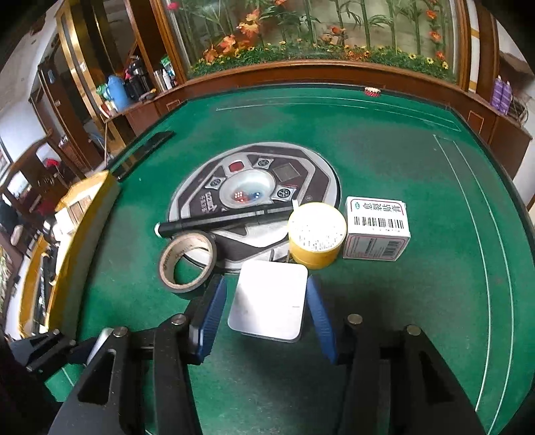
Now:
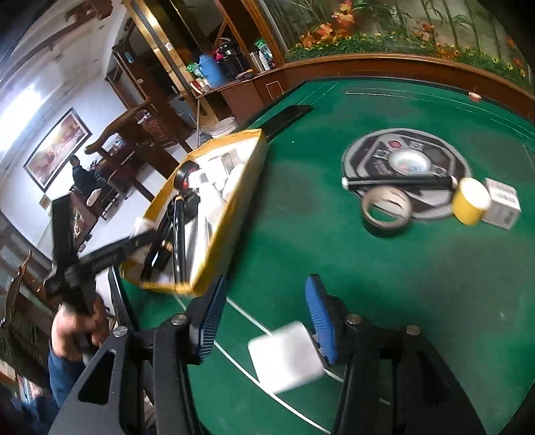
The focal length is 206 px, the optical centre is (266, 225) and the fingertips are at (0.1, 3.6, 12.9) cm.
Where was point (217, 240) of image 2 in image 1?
[54, 306]
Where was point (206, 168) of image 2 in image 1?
[58, 223]
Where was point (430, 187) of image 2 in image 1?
[259, 221]
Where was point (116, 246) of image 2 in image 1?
out of view
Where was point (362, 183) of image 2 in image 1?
[174, 229]
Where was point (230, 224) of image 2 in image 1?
[67, 286]
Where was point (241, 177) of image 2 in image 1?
[75, 233]
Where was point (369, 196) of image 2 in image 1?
[169, 249]
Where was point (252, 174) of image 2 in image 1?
[90, 226]
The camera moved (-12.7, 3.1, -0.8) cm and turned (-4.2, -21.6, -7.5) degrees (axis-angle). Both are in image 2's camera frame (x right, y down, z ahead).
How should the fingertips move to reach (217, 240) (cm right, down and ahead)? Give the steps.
In image 1: (54, 306)
Lens distortion: too large to triangulate
Depth by eye: about 21.1 cm
Right of the camera = (x - centre x) * depth / focal length = (217 - 266) * 21.1 / 206 = -5.0 cm
Down from the camera = (y - centre y) * depth / focal length = (240 - 225) * 21.1 / 206 = 1.5 cm
Offset = (right, down, depth) - fingertips = (-5.0, 1.5, 21.1) - (0.1, 3.6, 12.9) = (-5.1, -2.1, 8.2) cm
Between the fingers? no
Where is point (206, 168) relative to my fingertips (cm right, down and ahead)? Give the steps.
In image 1: (58, 223)
Lens distortion: too large to triangulate
Depth by eye: about 29.6 cm
Right of the camera: about -9.2 cm
Down from the camera: about -8.6 cm
Offset = (right, down, depth) - fingertips = (-9.2, -8.6, 29.6) - (0.1, 3.6, 12.9) = (-9.3, -12.2, 16.7) cm
Between the fingers? no
